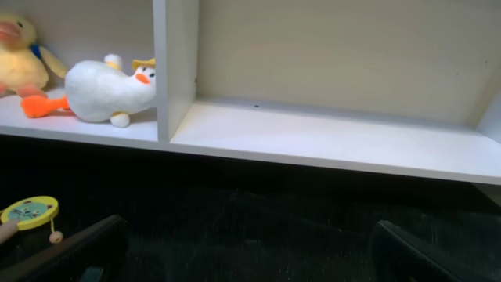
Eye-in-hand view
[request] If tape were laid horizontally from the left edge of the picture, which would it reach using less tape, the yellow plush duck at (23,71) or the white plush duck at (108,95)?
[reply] the yellow plush duck
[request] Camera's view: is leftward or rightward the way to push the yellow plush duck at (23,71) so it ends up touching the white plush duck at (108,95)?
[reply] rightward
